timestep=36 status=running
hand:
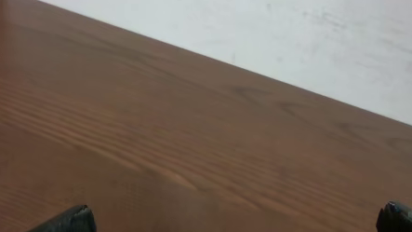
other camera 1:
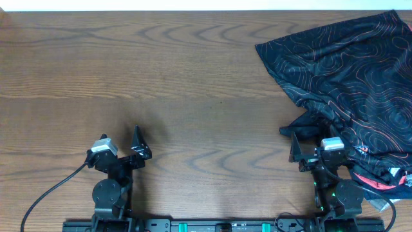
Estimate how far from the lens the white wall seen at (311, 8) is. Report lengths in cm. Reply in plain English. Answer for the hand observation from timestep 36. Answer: Maybe 53.1 centimeters.
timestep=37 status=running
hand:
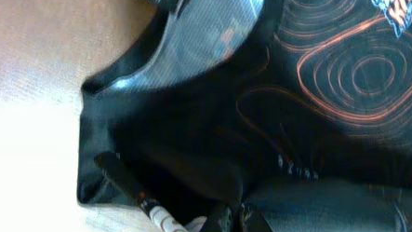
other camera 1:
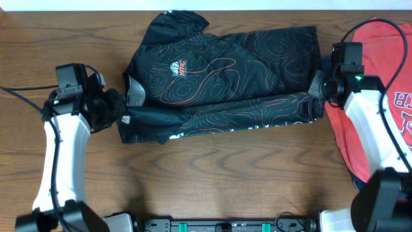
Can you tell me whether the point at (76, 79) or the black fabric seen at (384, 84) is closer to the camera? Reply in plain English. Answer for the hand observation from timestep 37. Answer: The point at (76, 79) is in front.
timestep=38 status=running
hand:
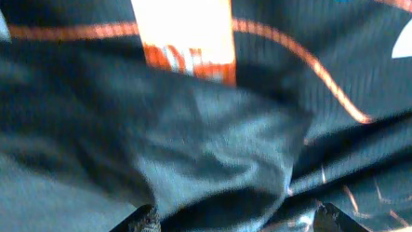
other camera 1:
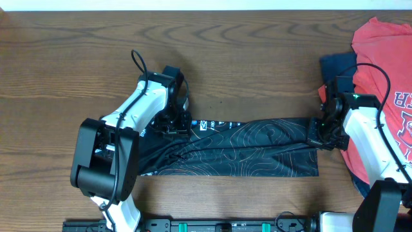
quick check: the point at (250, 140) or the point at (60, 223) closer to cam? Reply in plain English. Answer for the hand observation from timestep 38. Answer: The point at (250, 140) is the nearer one.
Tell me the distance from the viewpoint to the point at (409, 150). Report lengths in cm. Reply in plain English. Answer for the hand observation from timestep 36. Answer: Its depth is about 49.9 centimeters.
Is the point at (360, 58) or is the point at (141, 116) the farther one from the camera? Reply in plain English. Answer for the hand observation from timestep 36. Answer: I'd go with the point at (360, 58).
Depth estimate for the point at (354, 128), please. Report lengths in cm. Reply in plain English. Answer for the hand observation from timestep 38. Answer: It's 10.6 centimeters away.
